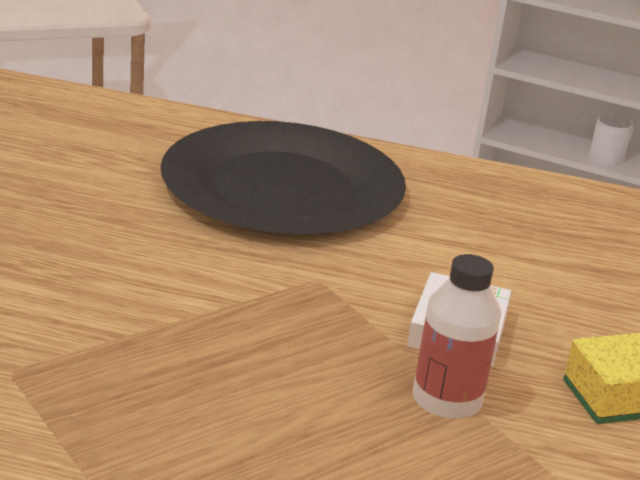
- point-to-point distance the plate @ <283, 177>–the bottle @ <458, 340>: 0.389 m.
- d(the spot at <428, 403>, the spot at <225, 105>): 2.414 m.
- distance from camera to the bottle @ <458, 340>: 0.841 m.
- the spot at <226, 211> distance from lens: 1.092 m.
